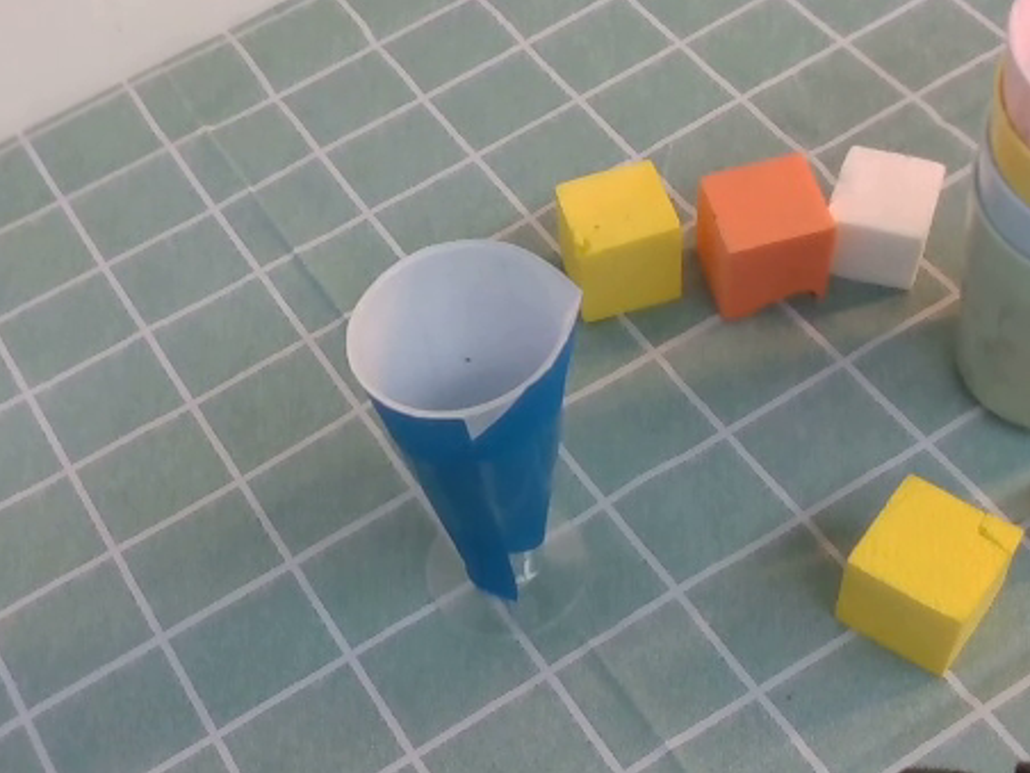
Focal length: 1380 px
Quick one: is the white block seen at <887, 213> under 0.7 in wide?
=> no
